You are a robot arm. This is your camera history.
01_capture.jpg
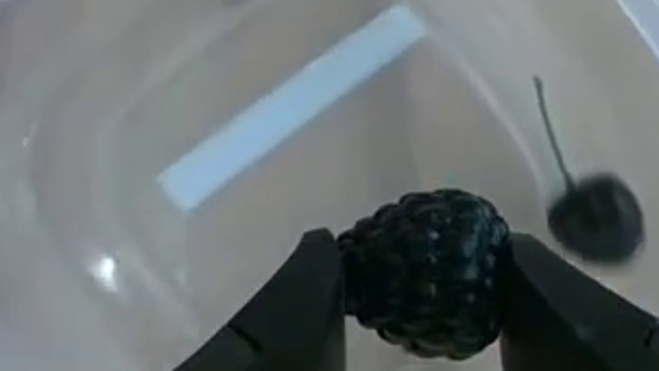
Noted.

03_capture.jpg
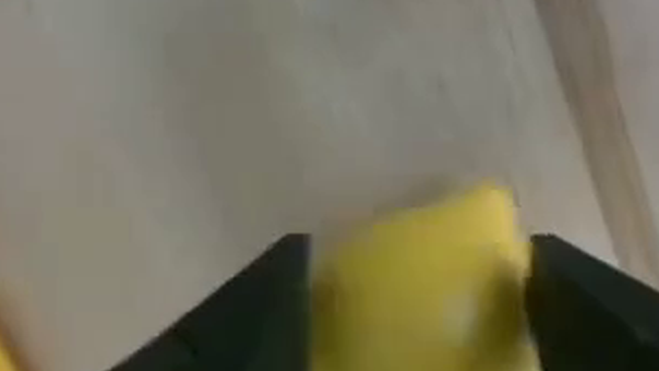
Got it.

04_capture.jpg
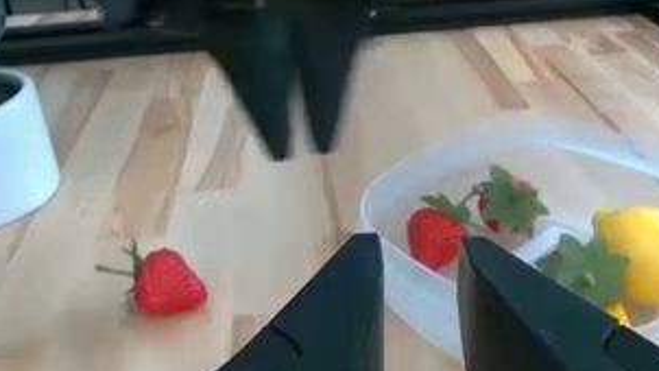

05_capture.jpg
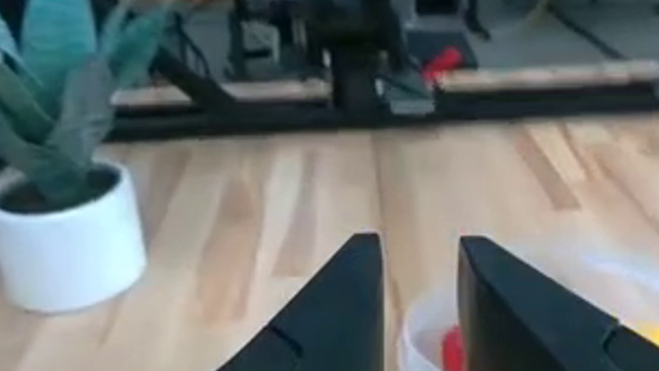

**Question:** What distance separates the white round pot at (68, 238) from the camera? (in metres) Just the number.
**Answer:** 0.477

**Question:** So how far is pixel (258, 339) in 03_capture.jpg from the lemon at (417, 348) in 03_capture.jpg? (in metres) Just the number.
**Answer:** 0.040

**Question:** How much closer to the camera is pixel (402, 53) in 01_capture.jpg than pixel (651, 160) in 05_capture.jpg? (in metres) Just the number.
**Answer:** 0.443

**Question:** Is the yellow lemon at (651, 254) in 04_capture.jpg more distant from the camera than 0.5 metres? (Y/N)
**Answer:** N

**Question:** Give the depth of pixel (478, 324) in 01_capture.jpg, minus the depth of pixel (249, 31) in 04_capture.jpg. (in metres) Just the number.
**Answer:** -0.205

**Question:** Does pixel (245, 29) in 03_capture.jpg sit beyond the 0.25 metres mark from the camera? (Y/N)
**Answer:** N

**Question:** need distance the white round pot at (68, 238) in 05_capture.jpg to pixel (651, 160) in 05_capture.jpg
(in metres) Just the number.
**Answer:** 0.501

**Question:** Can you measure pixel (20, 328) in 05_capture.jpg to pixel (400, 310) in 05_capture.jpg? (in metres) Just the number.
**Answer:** 0.249

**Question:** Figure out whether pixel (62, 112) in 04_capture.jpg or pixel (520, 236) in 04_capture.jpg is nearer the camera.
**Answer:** pixel (520, 236) in 04_capture.jpg

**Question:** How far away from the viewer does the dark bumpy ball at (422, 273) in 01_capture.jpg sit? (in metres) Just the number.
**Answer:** 0.099

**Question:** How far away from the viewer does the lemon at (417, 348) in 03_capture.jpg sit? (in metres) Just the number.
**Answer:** 0.106

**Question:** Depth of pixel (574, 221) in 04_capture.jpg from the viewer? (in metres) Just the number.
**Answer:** 0.412

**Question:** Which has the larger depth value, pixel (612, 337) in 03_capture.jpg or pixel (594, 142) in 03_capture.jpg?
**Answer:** pixel (594, 142) in 03_capture.jpg

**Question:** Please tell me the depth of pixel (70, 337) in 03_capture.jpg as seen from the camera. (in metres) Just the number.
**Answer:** 0.144

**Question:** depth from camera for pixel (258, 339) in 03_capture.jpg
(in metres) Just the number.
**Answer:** 0.072

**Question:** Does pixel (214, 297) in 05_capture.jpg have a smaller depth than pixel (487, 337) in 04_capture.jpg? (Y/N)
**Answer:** N

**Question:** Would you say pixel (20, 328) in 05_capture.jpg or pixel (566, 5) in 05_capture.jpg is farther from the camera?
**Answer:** pixel (566, 5) in 05_capture.jpg

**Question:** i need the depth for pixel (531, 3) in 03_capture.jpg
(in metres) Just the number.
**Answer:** 0.132

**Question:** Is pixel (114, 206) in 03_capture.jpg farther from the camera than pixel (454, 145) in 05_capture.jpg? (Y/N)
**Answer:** N

